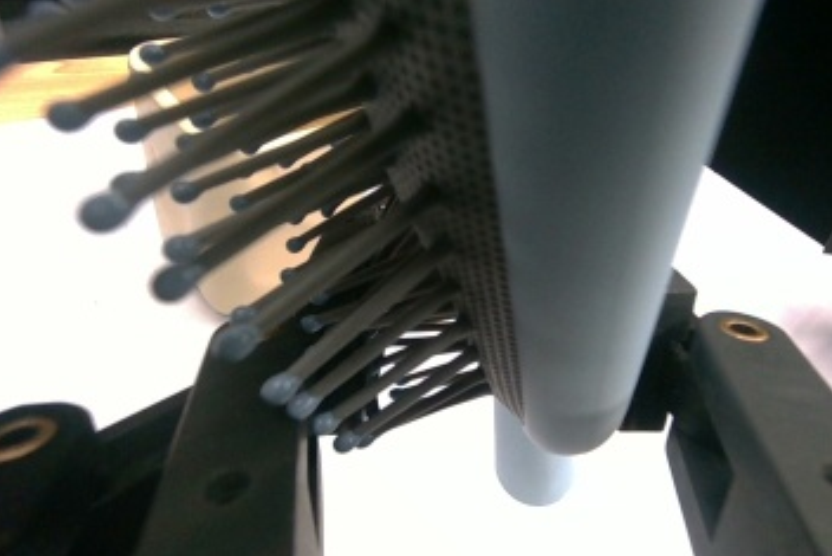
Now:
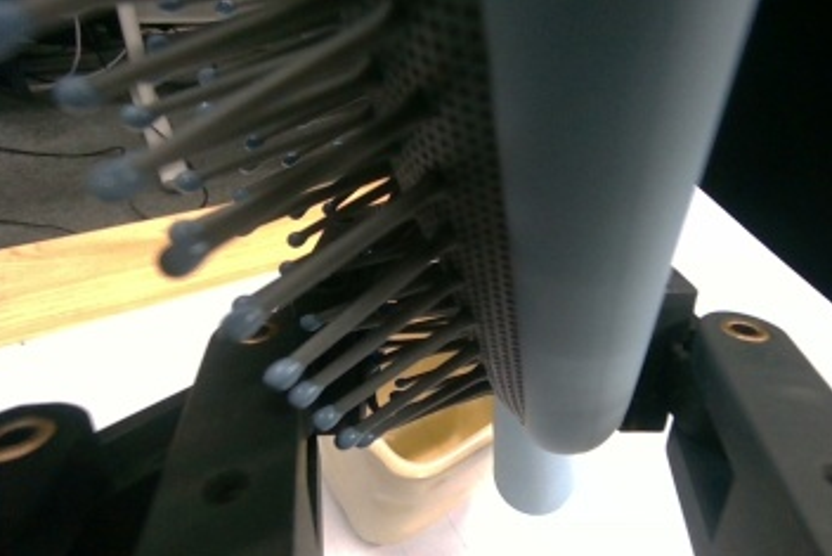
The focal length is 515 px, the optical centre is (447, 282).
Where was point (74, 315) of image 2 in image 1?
out of view
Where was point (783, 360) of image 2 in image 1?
on the gripper
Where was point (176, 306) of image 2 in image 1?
[5, 131]
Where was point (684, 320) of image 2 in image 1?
on the gripper
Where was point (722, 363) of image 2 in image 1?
on the gripper
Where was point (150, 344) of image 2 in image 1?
out of view
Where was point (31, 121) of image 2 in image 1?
out of view
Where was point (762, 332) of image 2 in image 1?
on the gripper
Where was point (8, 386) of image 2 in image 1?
out of view
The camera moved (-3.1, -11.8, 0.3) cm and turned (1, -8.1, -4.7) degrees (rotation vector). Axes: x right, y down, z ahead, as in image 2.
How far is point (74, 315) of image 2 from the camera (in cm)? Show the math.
Match in image 1: out of view, so can't triangulate
Depth by eye ≈ 33.1 cm
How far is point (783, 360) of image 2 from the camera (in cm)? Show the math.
Match in image 1: it moves with the camera, so can't triangulate
Depth by eye ≈ 7.2 cm
